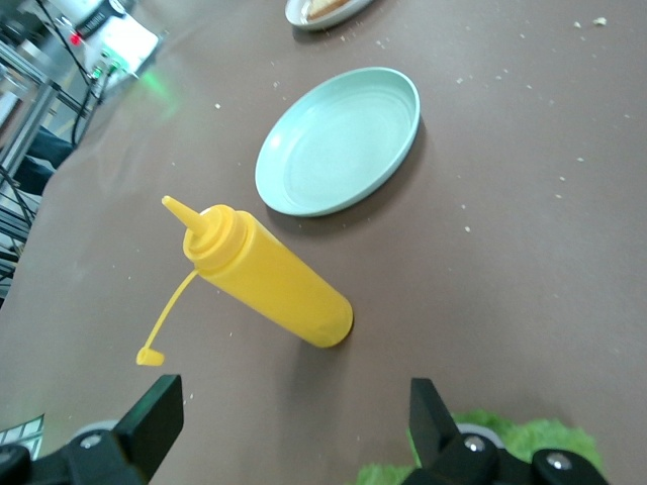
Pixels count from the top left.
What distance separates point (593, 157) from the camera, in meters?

0.287 meters

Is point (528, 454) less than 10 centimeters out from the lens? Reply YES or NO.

NO

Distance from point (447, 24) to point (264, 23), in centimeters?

41.9 centimeters

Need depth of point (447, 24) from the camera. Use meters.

0.454 meters

